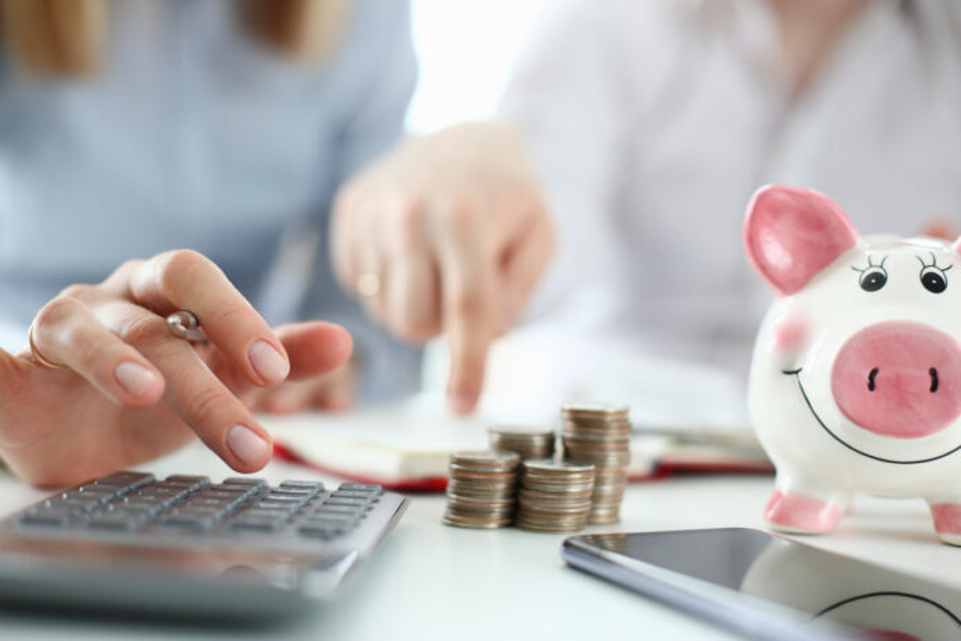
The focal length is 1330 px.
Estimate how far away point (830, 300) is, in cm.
42.2
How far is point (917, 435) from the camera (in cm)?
40.8
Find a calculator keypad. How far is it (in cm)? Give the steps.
Position in the image: (203, 507)
Endpoints: (21, 513), (372, 507)
Size in the image = √((372 - 21)² + (513 - 507)²) = 351 px
True size ≈ 10.0 cm
Distance = focal length × true size / size in the image = 1330 × 10.0 / 351 = 37.9 cm
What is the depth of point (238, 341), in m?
0.422
